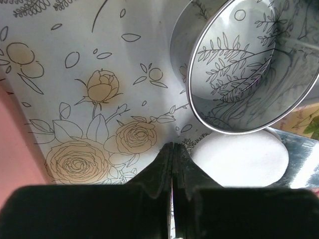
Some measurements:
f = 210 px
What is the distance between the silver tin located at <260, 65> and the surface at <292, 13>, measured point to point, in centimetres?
3.2
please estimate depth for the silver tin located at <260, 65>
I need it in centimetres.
12.9
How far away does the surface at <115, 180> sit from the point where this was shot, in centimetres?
15.7
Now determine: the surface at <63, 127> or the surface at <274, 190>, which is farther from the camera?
surface at <63, 127>
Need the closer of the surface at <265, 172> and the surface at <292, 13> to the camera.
surface at <292, 13>
